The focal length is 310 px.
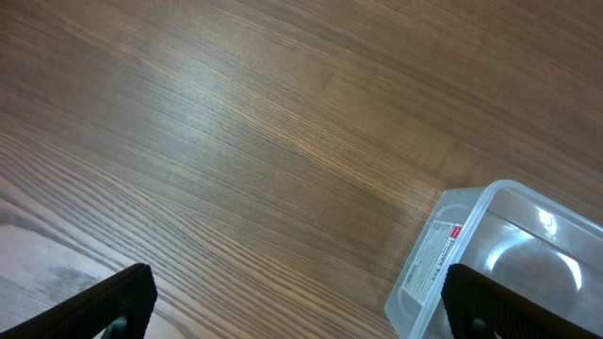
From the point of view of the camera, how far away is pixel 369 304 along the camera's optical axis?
1.143ft

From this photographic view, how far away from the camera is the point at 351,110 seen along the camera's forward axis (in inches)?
14.00

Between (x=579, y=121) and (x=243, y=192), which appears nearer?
(x=243, y=192)

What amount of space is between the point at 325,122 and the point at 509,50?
0.24 meters

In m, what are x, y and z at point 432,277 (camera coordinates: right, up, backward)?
(0.115, -0.094, -0.267)

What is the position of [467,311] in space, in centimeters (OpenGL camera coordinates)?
(4.5, -3.9, -8.3)

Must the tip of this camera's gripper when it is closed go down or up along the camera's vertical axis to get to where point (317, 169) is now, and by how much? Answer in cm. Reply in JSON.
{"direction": "up", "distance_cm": 3.4}

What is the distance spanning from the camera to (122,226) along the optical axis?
0.34 meters

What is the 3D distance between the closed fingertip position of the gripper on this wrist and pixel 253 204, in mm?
257

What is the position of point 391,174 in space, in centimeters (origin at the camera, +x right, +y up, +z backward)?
(10.4, -0.5, -35.5)

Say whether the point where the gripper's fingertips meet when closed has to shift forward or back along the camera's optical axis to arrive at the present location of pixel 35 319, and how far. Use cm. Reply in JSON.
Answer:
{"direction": "back", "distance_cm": 3.5}

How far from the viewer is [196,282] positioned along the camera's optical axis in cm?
34.0

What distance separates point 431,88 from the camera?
0.36 metres

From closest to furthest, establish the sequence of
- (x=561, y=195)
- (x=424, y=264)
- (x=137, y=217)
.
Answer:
(x=424, y=264)
(x=137, y=217)
(x=561, y=195)

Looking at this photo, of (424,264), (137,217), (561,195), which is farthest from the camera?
(561,195)

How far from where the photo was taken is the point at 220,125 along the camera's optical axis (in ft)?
1.14

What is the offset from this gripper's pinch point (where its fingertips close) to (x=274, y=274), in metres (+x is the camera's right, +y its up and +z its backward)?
(-0.030, -0.084, -0.249)

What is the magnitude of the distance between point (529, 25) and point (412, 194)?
255 mm

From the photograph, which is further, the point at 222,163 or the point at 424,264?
the point at 222,163

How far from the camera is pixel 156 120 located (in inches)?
13.57

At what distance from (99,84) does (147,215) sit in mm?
158

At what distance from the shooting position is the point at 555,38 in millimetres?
372

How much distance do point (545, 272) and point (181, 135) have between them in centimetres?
45.5

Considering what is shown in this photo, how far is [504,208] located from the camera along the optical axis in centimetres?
36.0

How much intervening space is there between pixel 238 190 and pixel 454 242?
0.733ft

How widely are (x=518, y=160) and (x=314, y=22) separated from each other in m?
0.29

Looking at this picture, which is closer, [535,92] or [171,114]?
[171,114]
